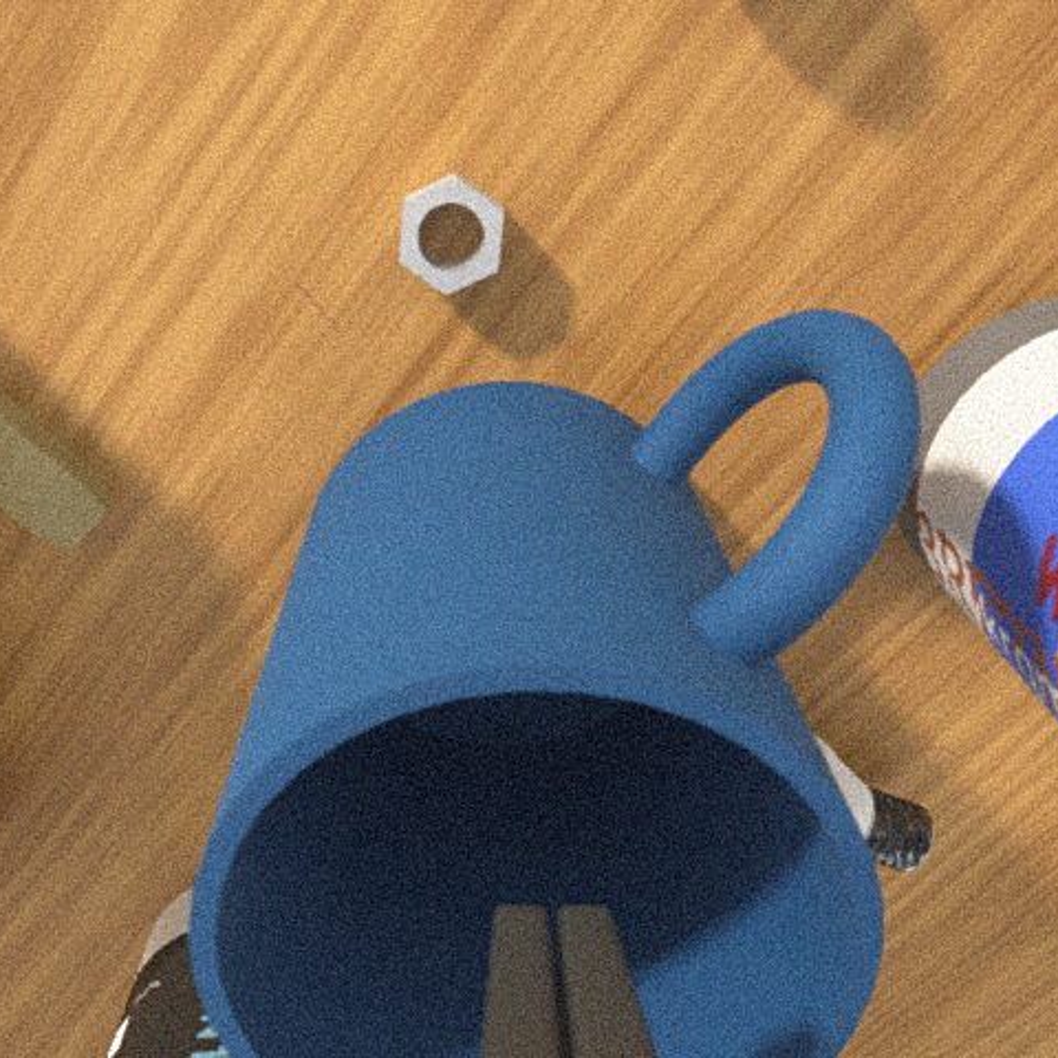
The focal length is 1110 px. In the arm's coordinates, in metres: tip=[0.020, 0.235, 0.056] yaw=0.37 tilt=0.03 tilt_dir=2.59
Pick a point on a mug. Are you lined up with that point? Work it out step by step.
Mug: pixel (558, 787)
Spot straight below the gripper: (511, 521)
Offset right in the picture ≈ 0.009 m
Offset up in the picture ≈ -0.048 m
Picture right, in the arm's axes = (cos(yaw), sin(yaw)) = (cos(0.37), sin(0.37)) = (0.932, 0.362)
Picture up, in the arm's axes = (-sin(yaw), cos(yaw)) = (-0.362, 0.932)
Move = offset right × picture right + offset up × picture up = 0.009 × (0.932, 0.362) + (-0.048) × (-0.362, 0.932) = (0.026, -0.041) m
Target = tip + move = (0.020, 0.235) + (0.026, -0.041) = (0.046, 0.194) m
Distance to move = √(0.026² + (-0.041)²) = 0.049 m
Lined up (within 0.02 m)? 0.049 ≥ 0.02, so no
